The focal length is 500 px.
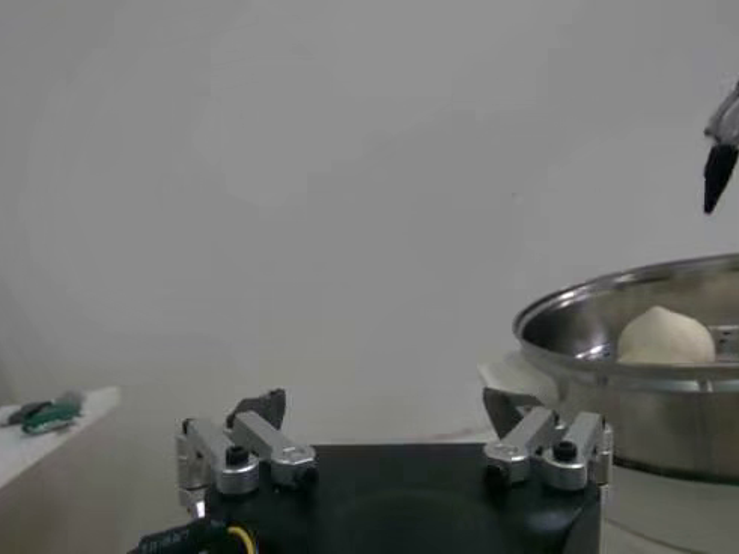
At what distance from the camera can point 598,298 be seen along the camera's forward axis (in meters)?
0.520

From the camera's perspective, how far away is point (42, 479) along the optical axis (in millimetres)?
738

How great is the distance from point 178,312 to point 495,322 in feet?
1.493

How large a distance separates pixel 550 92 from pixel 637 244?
242 millimetres

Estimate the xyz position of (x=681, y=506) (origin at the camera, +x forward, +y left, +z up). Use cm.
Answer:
(30.5, -19.2, -14.2)

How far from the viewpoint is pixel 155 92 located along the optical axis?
66.2cm

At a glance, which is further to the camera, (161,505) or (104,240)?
(161,505)

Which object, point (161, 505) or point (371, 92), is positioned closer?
point (371, 92)

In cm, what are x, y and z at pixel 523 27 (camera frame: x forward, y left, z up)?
(65.5, -20.2, 32.8)

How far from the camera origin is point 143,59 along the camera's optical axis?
2.155 feet

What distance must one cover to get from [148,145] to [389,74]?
0.342 m

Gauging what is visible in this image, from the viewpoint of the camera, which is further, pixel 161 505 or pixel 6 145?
pixel 161 505

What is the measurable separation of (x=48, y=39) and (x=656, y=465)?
825 millimetres

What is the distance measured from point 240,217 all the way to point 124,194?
0.165 metres

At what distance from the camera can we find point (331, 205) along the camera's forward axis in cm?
68.4

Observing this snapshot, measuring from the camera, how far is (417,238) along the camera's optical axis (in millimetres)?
690

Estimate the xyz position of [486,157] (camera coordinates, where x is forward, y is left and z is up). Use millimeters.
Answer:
(675, -159, 162)

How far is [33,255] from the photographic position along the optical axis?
2.265 ft

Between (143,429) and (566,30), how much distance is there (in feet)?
2.683

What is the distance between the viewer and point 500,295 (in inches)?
27.67

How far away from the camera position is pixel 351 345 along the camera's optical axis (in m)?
0.713
